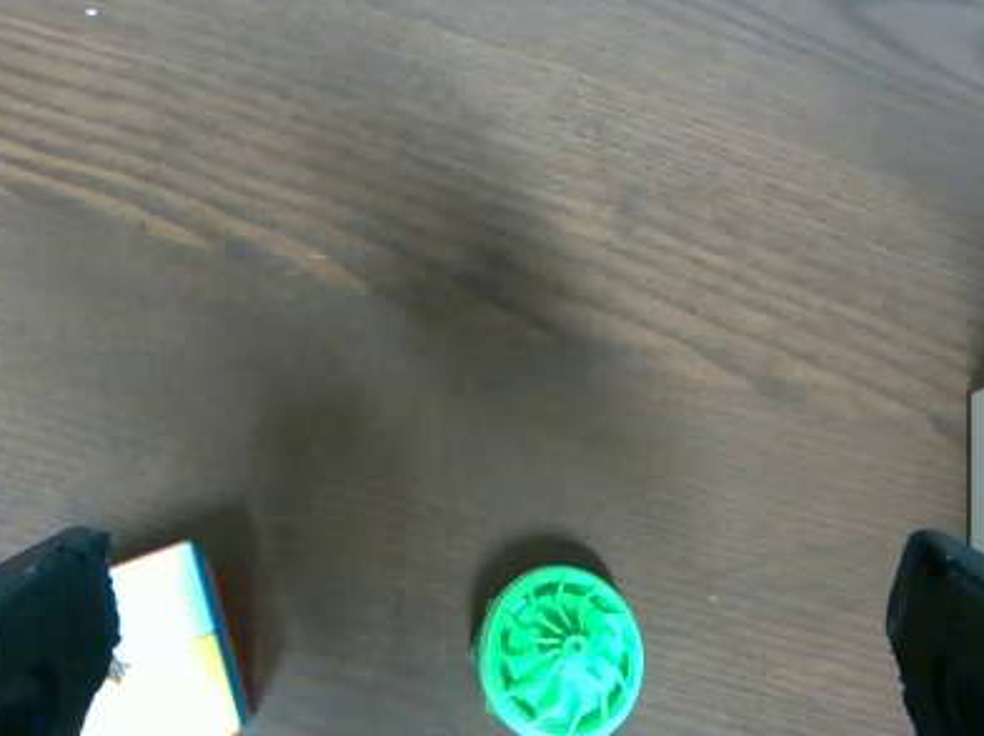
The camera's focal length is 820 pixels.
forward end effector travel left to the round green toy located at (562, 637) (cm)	10.7
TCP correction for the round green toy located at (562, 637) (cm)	right: 2.2, then down: 13.6
